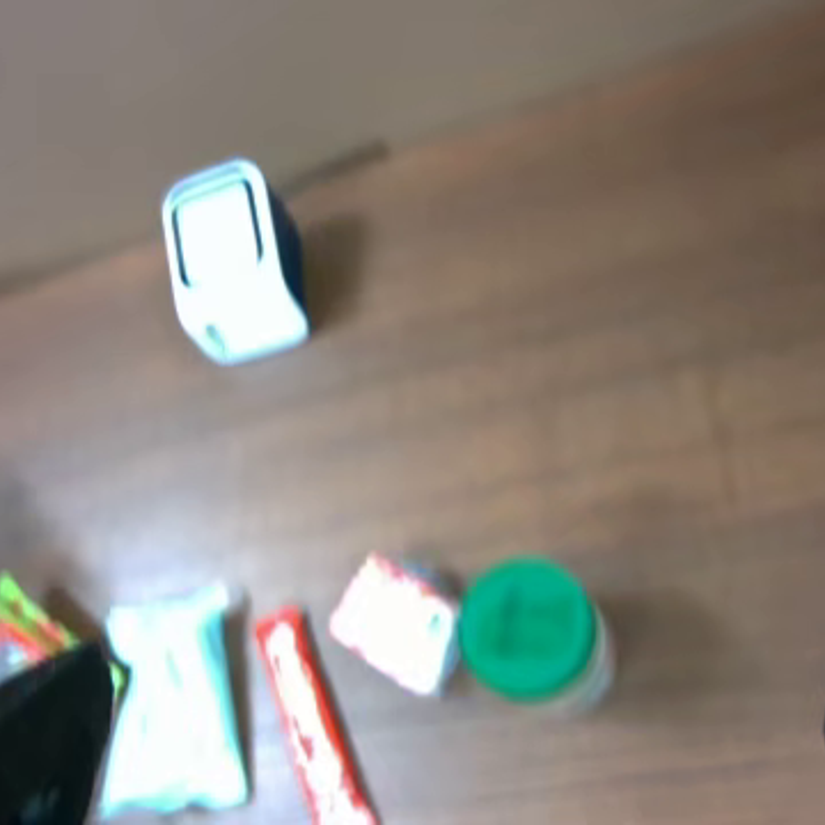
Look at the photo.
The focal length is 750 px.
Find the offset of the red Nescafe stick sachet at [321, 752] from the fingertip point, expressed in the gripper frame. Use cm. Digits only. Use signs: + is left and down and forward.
(9, 29, 23)

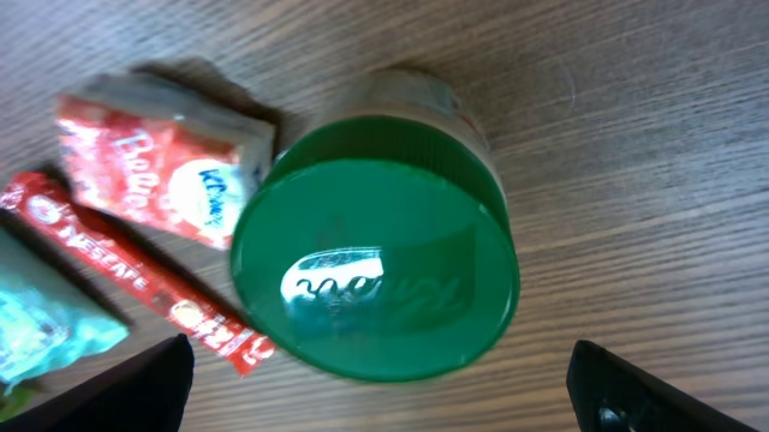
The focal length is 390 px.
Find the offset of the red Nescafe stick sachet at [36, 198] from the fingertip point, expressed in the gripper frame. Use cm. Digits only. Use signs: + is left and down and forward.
(17, 0, 10)

